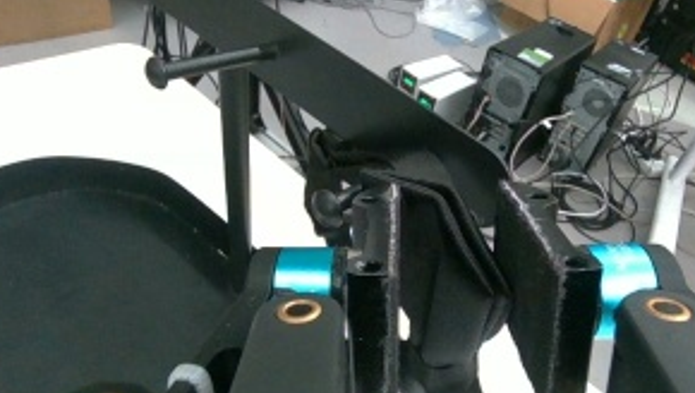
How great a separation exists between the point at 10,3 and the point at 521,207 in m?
1.916

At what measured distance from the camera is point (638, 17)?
223.2cm

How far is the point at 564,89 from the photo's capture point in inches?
57.05

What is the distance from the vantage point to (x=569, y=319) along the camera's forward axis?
7.2cm

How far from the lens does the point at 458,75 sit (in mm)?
1647

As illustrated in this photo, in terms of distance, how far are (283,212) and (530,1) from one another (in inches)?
90.62

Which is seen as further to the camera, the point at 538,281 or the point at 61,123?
the point at 61,123

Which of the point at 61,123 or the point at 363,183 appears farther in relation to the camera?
the point at 61,123

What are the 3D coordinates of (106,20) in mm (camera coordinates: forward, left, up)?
(1817, 795, 585)

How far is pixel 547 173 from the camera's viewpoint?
153.9 centimetres

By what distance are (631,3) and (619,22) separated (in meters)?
0.086

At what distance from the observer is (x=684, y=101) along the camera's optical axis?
2137mm

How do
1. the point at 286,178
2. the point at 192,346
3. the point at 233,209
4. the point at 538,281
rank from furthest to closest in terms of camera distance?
the point at 286,178
the point at 192,346
the point at 233,209
the point at 538,281

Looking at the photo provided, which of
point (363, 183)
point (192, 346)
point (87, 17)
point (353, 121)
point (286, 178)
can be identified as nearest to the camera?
point (363, 183)

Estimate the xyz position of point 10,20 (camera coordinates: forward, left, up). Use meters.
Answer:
(1.644, 0.993, 0.521)

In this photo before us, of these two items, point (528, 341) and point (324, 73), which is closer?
point (528, 341)

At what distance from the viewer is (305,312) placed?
0.069 m

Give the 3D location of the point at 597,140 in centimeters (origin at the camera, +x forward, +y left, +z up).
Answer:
(146.2, -73.1, 16.5)

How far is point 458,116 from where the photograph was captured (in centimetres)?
161.5

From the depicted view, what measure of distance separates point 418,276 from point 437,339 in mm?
13

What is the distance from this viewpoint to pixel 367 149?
0.146m

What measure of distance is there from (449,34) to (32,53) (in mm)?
1554

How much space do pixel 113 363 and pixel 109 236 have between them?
0.091 meters
